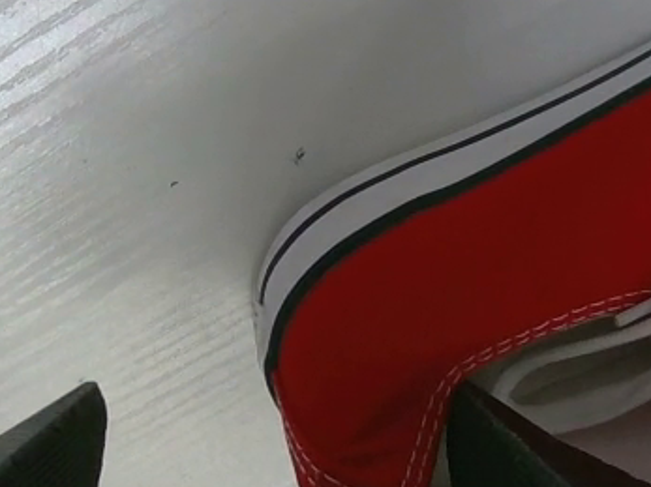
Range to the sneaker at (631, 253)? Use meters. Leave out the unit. 0.132
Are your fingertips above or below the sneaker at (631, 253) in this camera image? below
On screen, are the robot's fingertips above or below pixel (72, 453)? above
